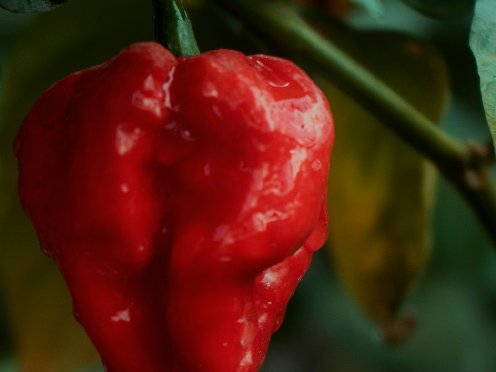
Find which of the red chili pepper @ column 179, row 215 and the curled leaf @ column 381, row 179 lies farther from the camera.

the curled leaf

